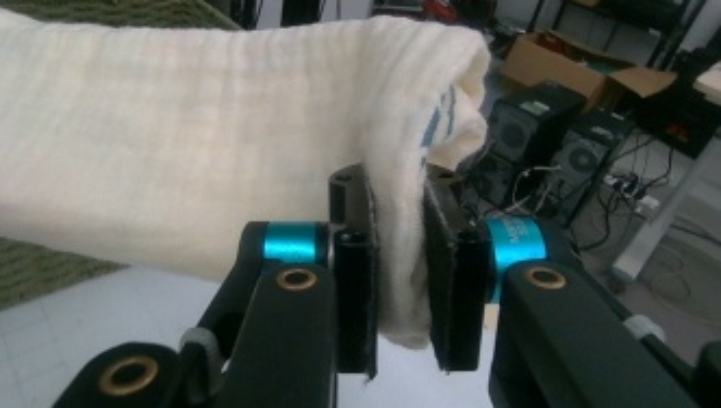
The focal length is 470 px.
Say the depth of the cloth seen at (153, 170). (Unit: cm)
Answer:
13.7 cm
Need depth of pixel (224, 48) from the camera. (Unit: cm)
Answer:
14.7 cm
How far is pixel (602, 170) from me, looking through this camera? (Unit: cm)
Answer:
156.0 cm
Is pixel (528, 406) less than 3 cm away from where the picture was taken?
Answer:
nope
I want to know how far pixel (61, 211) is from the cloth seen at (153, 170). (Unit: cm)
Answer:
2.8 cm
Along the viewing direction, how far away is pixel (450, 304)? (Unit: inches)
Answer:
3.1 in
